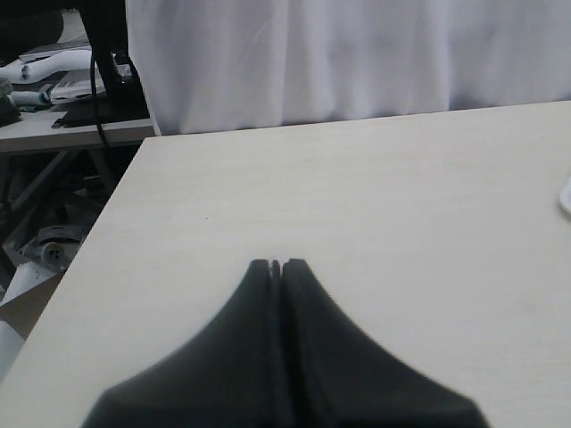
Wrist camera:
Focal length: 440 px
Q: Need the farther of the point at (550, 198) and the point at (566, 309) from the camera.
A: point at (550, 198)
Q: what is distance of the point at (384, 343) to the camera
Use millimetres. Number only.
A: 327
Q: Give me the direct distance from the point at (488, 212) to the point at (392, 377). Use millimetres. Number only.
A: 430
Q: Give the depth of the point at (488, 212) relative to the camera. Use millimetres. Number only.
A: 448
Q: is the point at (240, 97) nearer to camera compared to the point at (392, 377)
A: nope
